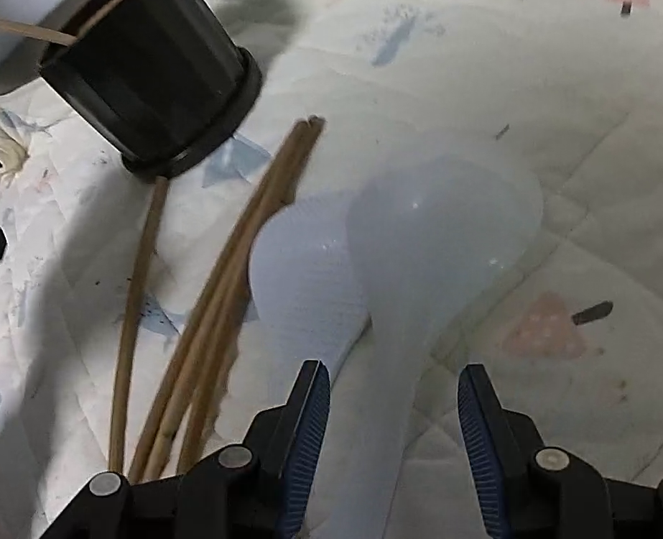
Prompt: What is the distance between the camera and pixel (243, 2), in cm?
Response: 30.7 centimeters

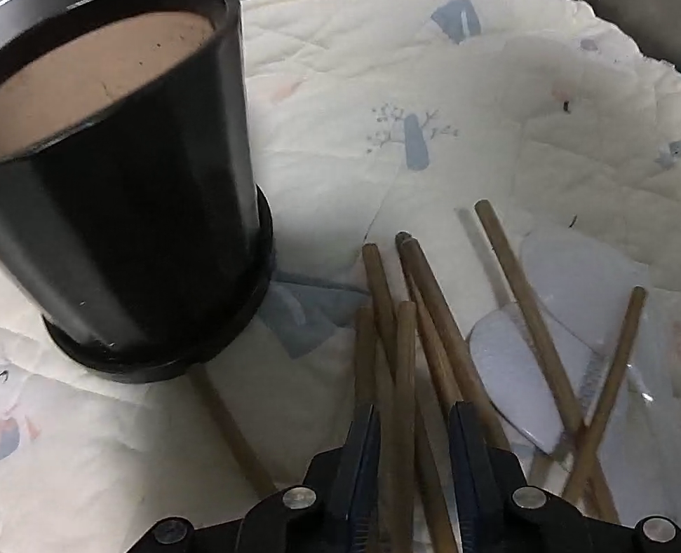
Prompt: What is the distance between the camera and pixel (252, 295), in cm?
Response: 16.5 centimeters

